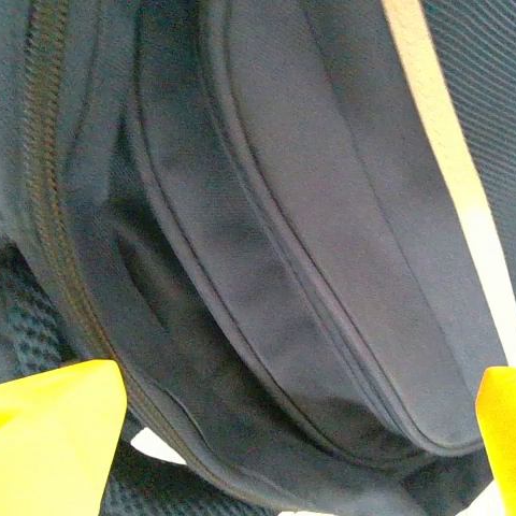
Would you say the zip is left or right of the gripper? Left.
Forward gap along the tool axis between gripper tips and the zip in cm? Roughly 2.5 centimeters.
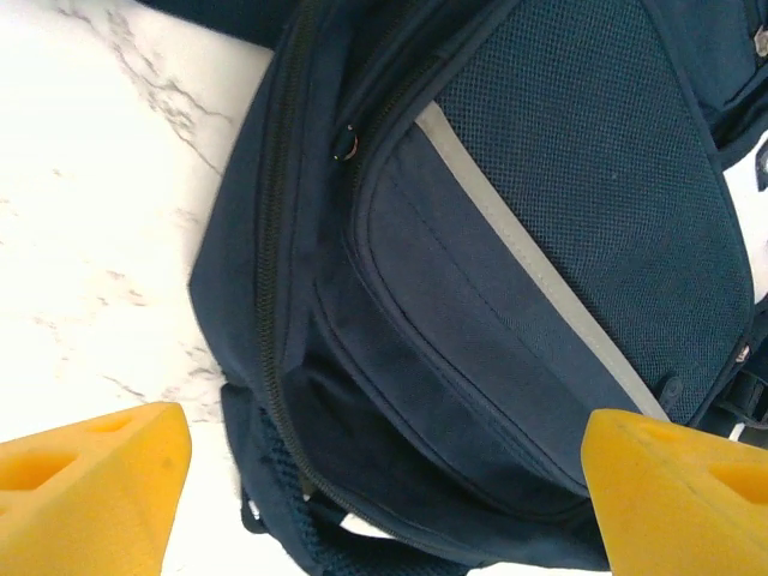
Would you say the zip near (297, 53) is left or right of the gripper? Left.
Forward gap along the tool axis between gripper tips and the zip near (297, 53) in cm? Roughly 9.9 centimeters.
